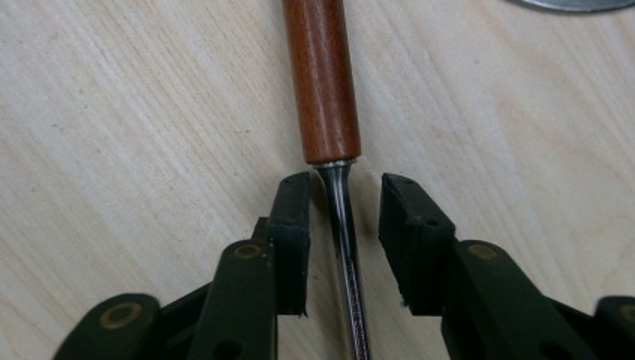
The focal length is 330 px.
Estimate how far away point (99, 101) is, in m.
0.102
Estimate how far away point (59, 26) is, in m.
0.100
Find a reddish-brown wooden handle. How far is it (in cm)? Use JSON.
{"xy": [313, 17], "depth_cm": 7.8}
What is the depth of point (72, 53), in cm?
10.1
